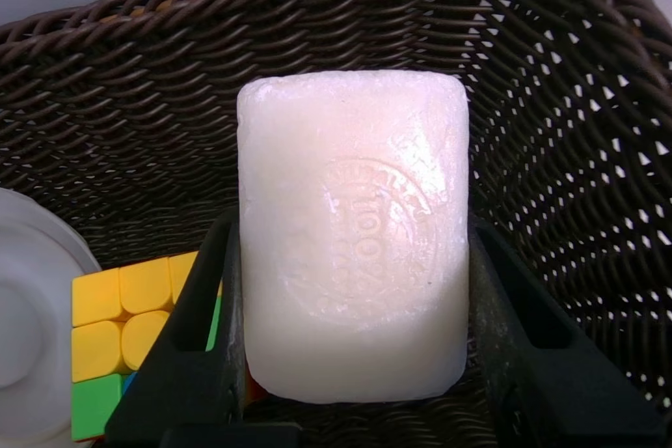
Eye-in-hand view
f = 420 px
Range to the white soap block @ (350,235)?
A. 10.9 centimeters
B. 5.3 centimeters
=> A
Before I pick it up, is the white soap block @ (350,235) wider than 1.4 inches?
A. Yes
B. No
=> A
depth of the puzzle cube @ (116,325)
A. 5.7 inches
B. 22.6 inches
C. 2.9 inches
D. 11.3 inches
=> A
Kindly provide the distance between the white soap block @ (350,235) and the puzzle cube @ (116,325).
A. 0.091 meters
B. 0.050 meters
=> A
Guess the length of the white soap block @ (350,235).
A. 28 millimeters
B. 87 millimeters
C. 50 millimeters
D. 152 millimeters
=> B
